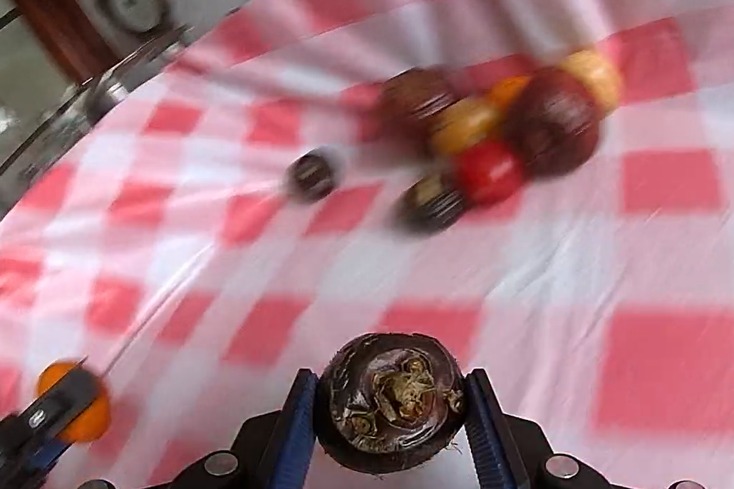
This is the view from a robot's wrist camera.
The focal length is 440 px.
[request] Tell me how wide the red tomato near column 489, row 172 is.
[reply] About 3.6 cm.
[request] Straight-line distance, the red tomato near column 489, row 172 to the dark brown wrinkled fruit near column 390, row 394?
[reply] About 16.0 cm.
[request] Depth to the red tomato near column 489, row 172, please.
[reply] About 23.3 cm.
